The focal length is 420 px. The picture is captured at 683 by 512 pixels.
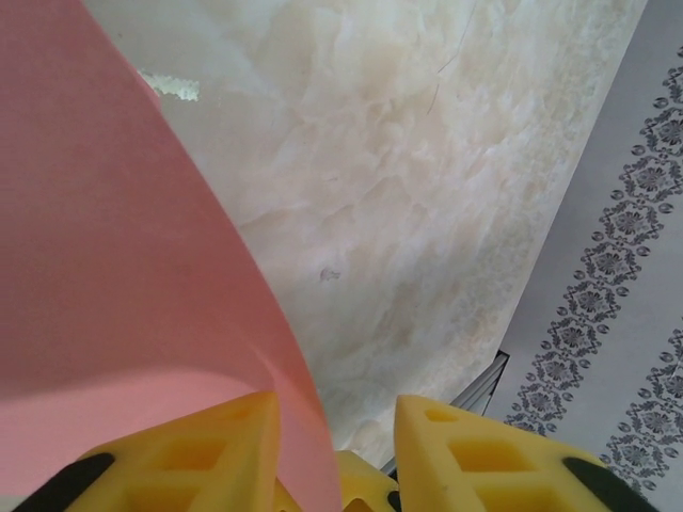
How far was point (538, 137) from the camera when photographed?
1.093 feet

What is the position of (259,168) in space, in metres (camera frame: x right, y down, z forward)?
(-0.023, -0.028, 0.128)

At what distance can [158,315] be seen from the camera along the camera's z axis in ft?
0.38

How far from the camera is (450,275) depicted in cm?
30.3

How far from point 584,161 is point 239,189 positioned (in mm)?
596

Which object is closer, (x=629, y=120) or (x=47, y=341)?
(x=47, y=341)

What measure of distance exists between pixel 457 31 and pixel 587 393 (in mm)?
621

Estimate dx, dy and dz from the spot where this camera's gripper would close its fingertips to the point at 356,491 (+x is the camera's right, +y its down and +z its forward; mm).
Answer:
(5, 28, 18)

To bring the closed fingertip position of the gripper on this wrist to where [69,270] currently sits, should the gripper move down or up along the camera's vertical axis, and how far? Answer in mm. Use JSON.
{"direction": "up", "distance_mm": 32}

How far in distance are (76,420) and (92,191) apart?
0.06 meters

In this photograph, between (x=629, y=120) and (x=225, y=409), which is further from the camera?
(x=629, y=120)

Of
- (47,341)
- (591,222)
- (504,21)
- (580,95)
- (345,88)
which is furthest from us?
(591,222)

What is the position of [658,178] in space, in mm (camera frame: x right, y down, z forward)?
(418, -104, 535)

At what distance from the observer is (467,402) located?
0.57m

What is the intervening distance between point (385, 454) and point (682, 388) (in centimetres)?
45.8

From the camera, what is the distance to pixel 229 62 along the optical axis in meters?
0.11

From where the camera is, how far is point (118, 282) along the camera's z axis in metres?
0.10

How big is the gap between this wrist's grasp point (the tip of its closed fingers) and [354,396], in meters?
0.17

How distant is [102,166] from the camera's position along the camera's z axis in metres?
0.09

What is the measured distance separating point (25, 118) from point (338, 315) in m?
0.15

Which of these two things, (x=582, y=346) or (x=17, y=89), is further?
(x=582, y=346)

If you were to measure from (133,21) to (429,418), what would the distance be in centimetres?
9.9

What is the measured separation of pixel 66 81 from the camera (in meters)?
0.08

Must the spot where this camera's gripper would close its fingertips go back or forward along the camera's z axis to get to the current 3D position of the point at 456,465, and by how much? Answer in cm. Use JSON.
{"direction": "back", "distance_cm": 3.2}

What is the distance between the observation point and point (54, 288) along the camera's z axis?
0.302 feet

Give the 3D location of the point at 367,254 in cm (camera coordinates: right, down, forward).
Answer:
(1.6, -0.2, 19.9)

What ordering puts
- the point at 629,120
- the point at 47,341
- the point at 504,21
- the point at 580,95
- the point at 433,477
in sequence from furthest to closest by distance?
the point at 629,120 > the point at 580,95 > the point at 504,21 > the point at 47,341 > the point at 433,477
